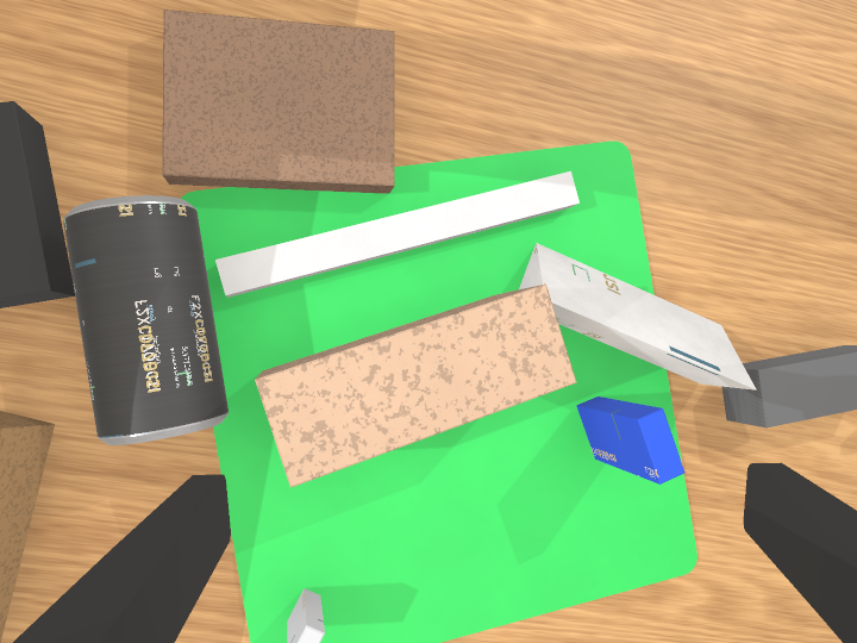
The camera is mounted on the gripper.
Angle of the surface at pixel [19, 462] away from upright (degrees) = 19
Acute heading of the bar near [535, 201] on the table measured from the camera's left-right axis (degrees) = 16
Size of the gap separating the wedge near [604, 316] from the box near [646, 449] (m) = 0.035
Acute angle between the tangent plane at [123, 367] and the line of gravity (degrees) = 74
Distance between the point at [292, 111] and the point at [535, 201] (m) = 0.158
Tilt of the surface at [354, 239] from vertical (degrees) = 90
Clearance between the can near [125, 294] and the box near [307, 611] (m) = 0.115
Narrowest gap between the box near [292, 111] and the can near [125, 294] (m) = 0.017
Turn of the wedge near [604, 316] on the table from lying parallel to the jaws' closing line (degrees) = 23
